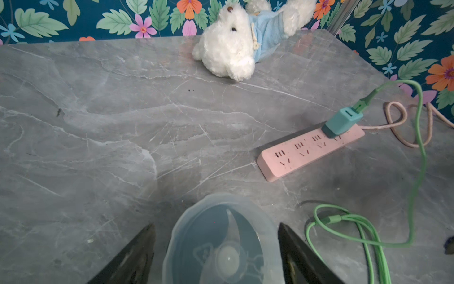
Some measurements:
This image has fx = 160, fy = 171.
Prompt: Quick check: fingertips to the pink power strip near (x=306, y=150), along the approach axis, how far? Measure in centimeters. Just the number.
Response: 16.8

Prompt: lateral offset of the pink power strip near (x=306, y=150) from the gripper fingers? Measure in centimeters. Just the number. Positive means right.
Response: 14.5

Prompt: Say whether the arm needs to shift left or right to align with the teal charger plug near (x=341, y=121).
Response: right

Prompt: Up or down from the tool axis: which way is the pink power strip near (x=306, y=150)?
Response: down

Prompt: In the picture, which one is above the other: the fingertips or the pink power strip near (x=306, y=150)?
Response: the pink power strip near (x=306, y=150)

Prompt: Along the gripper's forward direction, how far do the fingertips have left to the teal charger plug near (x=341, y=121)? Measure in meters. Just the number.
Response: 0.186

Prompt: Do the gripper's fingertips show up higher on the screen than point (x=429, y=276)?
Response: yes

